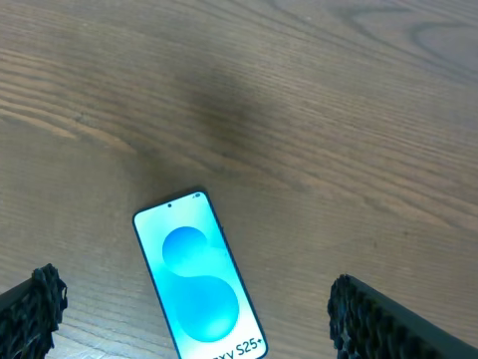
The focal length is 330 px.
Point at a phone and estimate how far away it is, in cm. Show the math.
Position in the image: (217, 332)
Edge pixels: (159, 299), (236, 268)
Span in the image = √((236 − 159)² + (299 − 268)²) = 83 px
Physical span ≈ 7.3 cm
Depth = focal length × physical span / span in the image = 330 × 7.3 / 83 = 29.0 cm
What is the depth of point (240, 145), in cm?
33.9
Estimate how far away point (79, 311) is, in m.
0.277
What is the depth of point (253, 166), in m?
0.334
